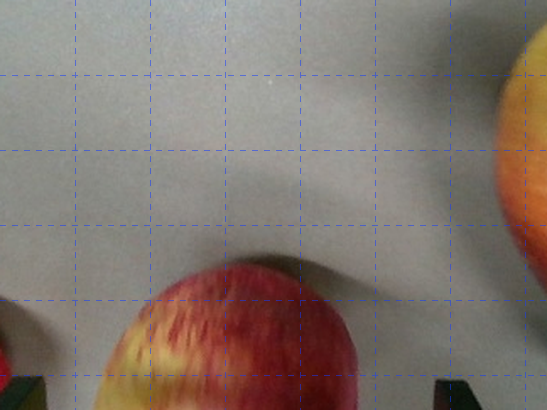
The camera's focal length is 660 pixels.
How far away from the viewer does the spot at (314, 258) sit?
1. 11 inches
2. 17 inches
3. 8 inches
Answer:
3.
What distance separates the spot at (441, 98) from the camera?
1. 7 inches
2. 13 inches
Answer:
1.
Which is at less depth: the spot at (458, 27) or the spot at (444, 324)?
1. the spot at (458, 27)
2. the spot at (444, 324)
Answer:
1.
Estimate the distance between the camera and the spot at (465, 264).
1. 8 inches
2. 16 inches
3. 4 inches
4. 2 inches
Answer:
1.
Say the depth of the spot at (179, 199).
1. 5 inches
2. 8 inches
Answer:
2.
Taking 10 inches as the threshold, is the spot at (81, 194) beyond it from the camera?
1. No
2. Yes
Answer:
1.
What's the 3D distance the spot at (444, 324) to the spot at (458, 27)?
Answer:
3 inches
